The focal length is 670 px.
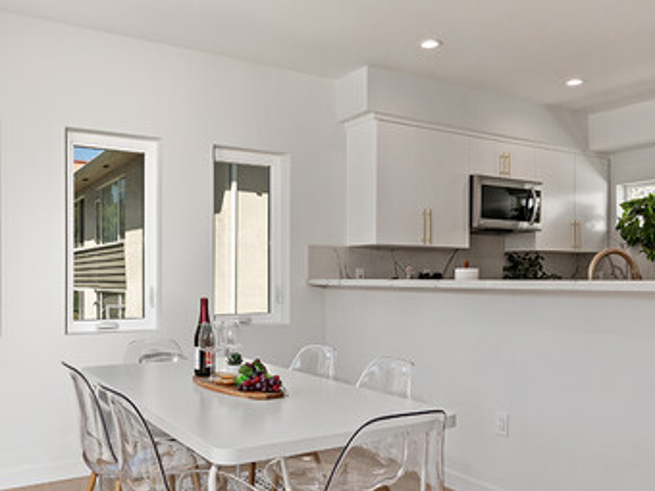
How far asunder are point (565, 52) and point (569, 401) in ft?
7.71

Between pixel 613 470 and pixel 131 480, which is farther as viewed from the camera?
pixel 613 470

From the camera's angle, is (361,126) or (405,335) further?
(361,126)

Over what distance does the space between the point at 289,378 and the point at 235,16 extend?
2.09m

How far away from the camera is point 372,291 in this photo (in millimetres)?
4308

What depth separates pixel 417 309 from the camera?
155 inches

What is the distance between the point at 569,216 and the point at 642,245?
630mm

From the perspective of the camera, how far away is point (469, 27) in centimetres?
395

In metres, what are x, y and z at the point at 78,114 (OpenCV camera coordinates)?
(-1.40, -0.73, 3.73)

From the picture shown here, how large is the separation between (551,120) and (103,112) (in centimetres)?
362

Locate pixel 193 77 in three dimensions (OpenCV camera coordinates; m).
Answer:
(-0.83, -1.03, 4.17)

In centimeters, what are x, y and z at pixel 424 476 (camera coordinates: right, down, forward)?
(26, 61, 175)

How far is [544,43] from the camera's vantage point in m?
4.20

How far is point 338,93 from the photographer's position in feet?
15.8

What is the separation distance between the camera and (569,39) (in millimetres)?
4143

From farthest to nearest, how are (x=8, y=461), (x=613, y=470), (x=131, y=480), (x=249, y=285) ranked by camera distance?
(x=249, y=285) > (x=8, y=461) > (x=613, y=470) > (x=131, y=480)

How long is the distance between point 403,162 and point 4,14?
2.61 m

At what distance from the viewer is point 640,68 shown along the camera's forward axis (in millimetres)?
4704

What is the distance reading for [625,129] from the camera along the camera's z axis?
5.65 m

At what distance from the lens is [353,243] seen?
478 centimetres

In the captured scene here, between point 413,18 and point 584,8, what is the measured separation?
2.89 feet

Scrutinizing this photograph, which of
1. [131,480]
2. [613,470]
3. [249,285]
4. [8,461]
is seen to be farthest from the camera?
[249,285]

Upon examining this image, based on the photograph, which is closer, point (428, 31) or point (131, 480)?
point (131, 480)
